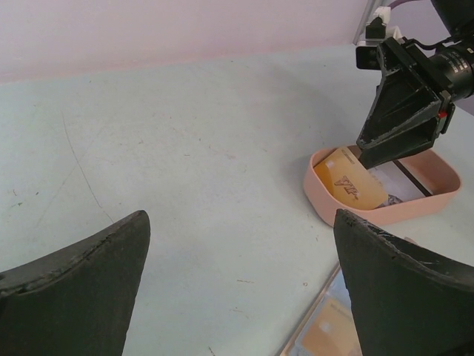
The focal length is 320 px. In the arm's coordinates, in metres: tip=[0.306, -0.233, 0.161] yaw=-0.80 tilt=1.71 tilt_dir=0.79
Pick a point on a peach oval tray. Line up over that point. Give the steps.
Peach oval tray: at (432, 170)
Spot straight below the gripper: (215, 342)
Offset right in the image ≈ 0.261 m
Offset up in the image ≈ 0.207 m
Image right, in the arm's axes = (cos(yaw), sin(yaw)) = (cos(-0.80), sin(-0.80)) = (0.697, -0.717)
Image up, in the arm's axes = (-sin(yaw), cos(yaw)) = (0.717, 0.697)
Move = offset right * image right + offset up * image up = 0.261 * (0.697, -0.717) + 0.207 * (0.717, 0.697) = (0.330, -0.043) m
New position = tip + move = (0.306, -0.233) + (0.330, -0.043) = (0.636, -0.276) m
Distance to move = sqrt(0.330^2 + (-0.043)^2) = 0.333 m
Lined up to begin with (within 0.02 m)? 0.333 >= 0.02, so no
